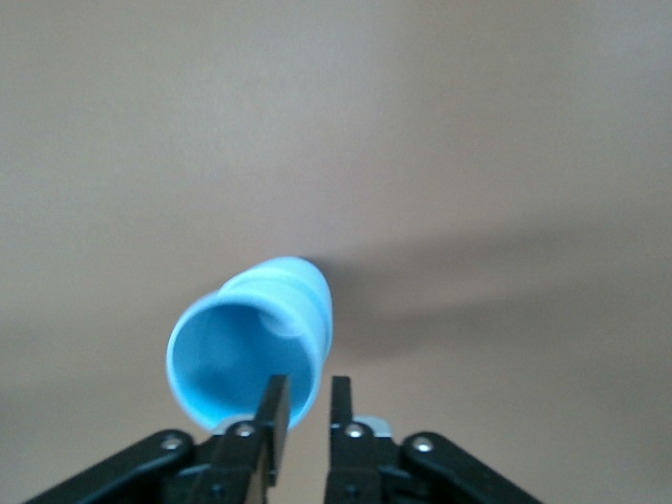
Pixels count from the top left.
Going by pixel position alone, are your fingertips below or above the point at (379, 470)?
Above.

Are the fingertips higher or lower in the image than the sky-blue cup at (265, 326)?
Lower.

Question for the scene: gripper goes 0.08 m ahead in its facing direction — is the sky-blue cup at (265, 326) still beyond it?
Yes.

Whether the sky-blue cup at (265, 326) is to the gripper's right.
No.

